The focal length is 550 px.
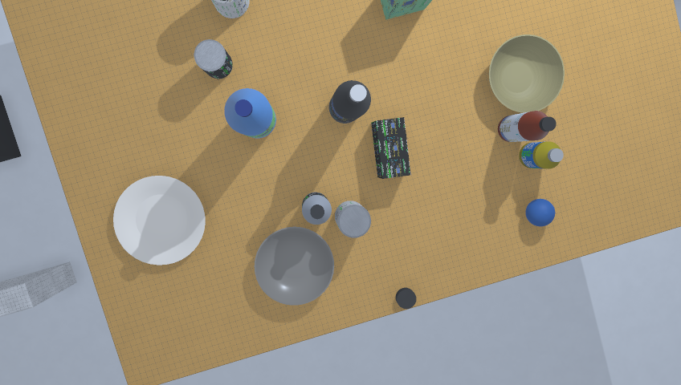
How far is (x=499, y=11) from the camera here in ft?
4.255

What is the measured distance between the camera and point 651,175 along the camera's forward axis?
1.352 m

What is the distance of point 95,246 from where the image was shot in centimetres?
126.6

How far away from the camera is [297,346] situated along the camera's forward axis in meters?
2.153

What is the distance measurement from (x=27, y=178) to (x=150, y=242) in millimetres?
1067

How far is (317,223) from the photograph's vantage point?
119.2 cm

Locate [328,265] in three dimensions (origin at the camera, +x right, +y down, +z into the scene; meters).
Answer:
(-0.029, 0.171, 1.282)

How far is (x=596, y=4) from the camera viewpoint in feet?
4.307

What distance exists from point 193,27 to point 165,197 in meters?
0.397

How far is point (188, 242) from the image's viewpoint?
126.7cm

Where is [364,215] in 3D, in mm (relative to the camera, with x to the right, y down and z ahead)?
(54, 50, 1196)

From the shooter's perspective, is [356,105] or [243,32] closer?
[356,105]

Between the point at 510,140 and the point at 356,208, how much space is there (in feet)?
1.342

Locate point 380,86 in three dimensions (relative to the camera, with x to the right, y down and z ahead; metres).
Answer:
(0.094, -0.251, 1.288)

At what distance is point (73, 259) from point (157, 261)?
1.006 m

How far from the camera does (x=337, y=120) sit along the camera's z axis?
4.141 ft

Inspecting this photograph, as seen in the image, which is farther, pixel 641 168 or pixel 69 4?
pixel 641 168

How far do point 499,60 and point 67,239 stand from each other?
167.6 centimetres

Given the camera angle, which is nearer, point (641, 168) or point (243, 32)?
point (243, 32)

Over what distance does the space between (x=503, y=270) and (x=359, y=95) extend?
62.9cm

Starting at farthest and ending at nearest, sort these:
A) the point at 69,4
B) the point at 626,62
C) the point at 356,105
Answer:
the point at 626,62, the point at 69,4, the point at 356,105

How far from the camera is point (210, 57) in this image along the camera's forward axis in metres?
1.137

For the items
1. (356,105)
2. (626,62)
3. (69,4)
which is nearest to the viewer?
(356,105)
